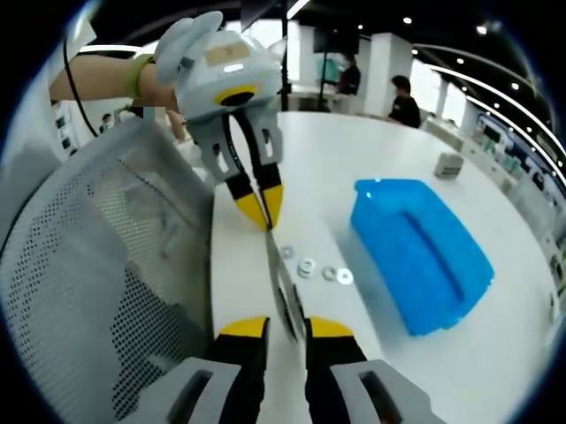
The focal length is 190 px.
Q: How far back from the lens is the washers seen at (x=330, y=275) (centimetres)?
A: Maybe 16.8 cm.
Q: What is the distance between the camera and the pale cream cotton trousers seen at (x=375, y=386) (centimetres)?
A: I can't see the pale cream cotton trousers here.
